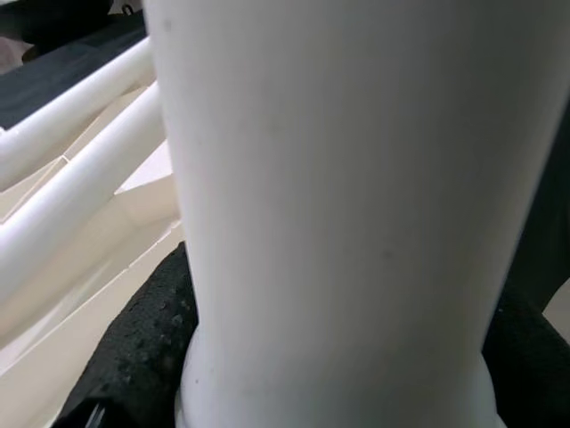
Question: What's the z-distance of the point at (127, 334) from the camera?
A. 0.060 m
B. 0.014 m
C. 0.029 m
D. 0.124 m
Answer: A.

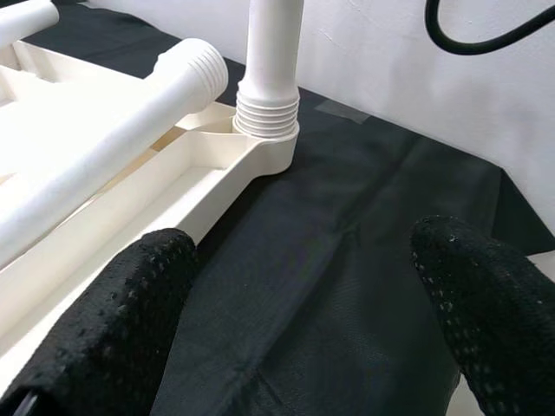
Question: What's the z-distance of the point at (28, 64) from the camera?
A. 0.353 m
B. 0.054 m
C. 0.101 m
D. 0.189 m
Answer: A.

